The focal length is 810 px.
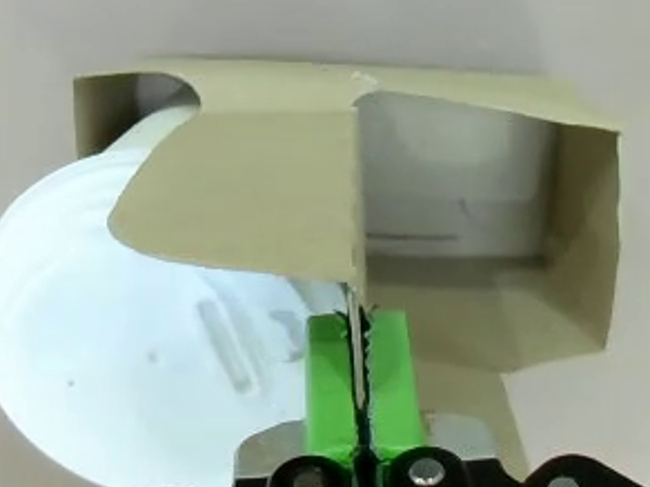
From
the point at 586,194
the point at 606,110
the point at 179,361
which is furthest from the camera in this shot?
the point at 606,110

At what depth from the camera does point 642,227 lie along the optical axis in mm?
363

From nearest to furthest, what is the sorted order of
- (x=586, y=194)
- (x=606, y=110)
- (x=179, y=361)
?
1. (x=179, y=361)
2. (x=586, y=194)
3. (x=606, y=110)

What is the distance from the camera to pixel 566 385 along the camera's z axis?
0.382 meters

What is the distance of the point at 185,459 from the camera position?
0.607ft

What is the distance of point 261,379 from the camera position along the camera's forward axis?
18.3cm

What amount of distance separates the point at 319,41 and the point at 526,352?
6.03 inches

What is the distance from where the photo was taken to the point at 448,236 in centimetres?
35.7

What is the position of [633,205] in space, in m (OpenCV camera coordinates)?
(0.144, -0.016, 0.359)

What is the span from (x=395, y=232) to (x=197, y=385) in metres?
0.187

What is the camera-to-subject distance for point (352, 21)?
33.2 centimetres

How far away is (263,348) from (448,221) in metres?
0.189

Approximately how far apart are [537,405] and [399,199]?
5.00 inches

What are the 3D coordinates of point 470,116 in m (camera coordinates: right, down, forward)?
(0.063, -0.054, 0.344)

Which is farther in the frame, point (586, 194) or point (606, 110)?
point (606, 110)

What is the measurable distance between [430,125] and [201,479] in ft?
0.674

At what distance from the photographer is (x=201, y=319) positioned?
179mm

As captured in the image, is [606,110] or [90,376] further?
[606,110]

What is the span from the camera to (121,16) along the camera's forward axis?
326 mm

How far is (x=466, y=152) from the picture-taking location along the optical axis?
0.348m

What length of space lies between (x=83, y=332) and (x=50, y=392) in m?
0.018

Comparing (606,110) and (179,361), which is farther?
(606,110)

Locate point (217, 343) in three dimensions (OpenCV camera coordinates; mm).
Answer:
(-24, 23, 181)
